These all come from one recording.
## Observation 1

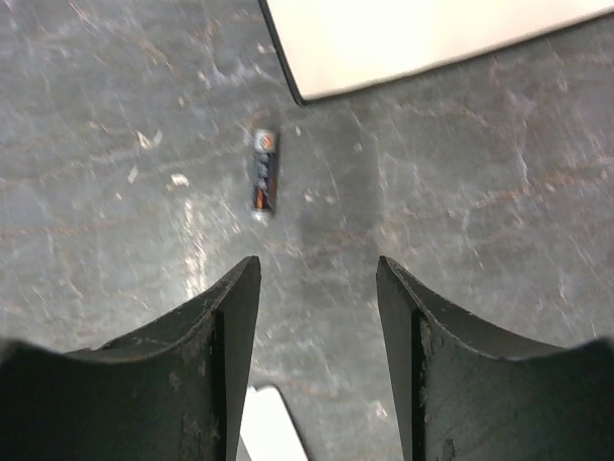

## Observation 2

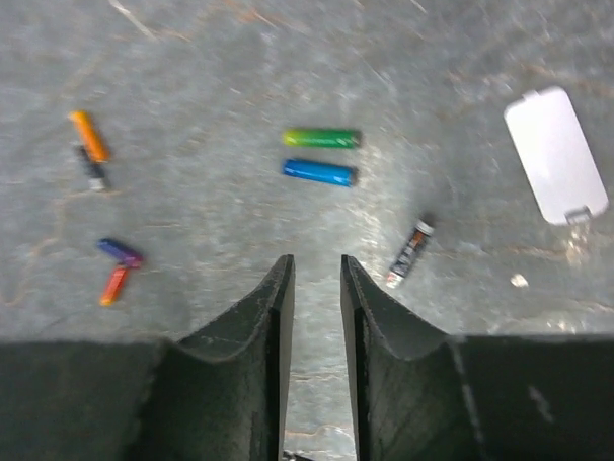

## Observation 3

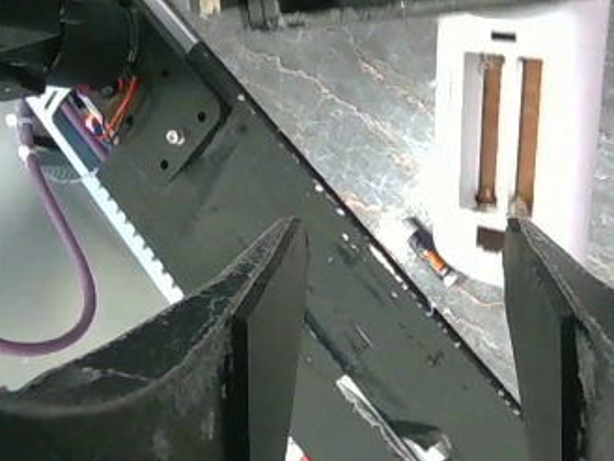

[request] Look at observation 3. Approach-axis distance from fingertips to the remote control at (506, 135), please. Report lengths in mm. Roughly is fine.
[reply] Something like 41 millimeters.
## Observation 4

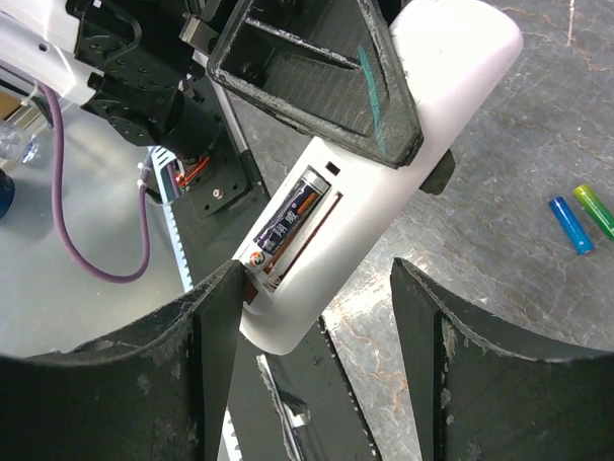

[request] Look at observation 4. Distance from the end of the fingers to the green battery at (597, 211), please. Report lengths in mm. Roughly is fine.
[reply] About 227 millimeters.
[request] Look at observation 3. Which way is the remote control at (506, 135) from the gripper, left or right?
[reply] The answer is right.
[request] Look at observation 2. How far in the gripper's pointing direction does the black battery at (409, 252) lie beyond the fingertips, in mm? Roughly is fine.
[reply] Looks like 46 millimeters.
